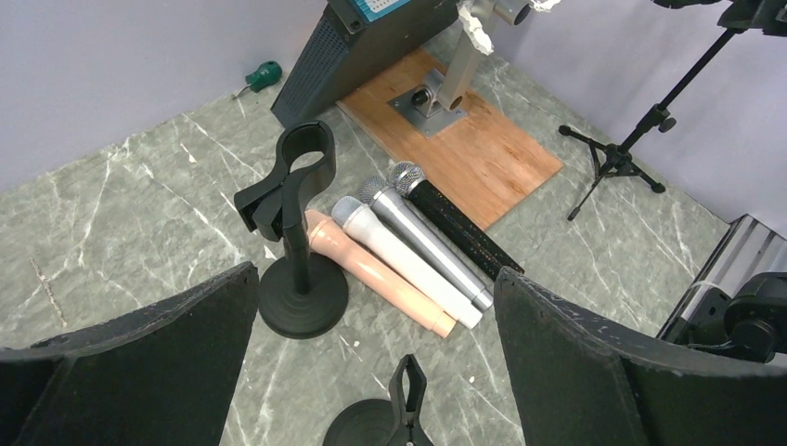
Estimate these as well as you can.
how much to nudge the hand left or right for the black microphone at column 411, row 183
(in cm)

right 3.0

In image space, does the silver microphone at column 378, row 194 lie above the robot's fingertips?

yes

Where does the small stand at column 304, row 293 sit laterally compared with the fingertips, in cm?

left 10.0

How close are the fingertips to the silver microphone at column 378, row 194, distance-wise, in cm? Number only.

39.4

